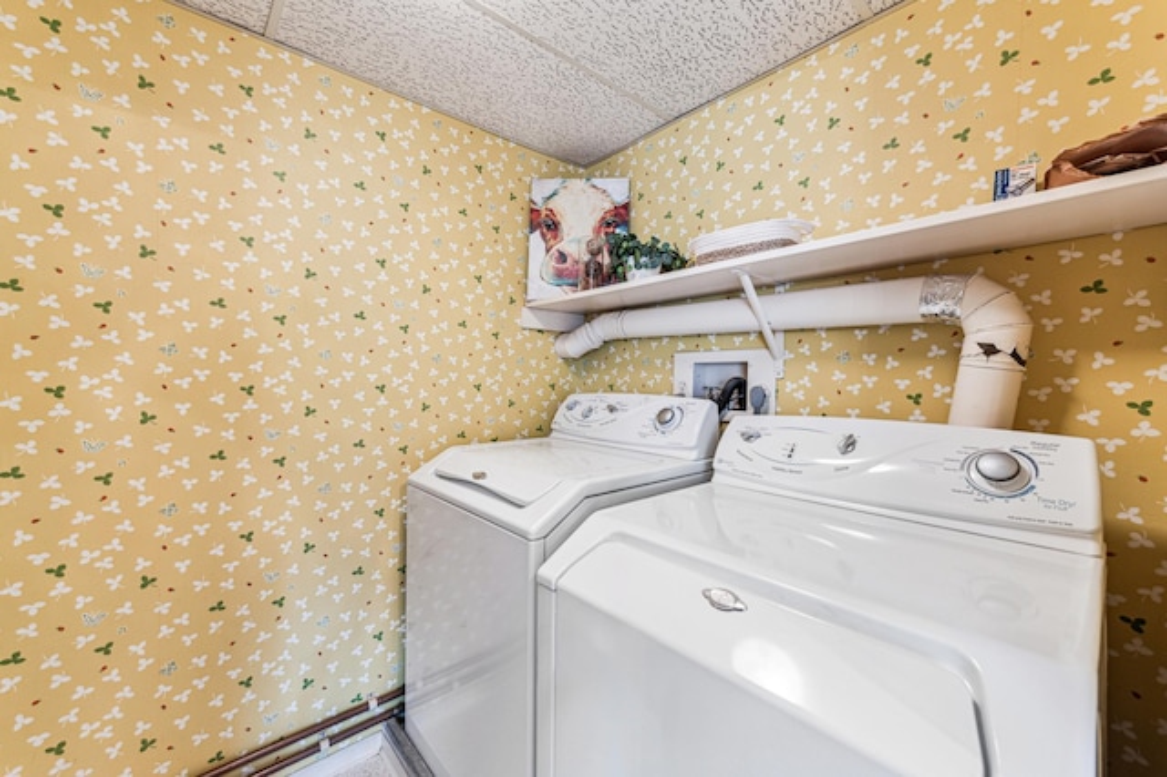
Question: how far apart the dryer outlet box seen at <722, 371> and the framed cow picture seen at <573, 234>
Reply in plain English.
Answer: The estimated distance from the framed cow picture seen at <573, 234> to the dryer outlet box seen at <722, 371> is 58.7 cm.

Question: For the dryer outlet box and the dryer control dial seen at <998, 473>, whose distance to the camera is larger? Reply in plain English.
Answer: For the dryer outlet box versus the dryer control dial seen at <998, 473>, the deeper object is the dryer outlet box.

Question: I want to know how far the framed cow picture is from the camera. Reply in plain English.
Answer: The camera is separated from the framed cow picture by 148.1 cm.

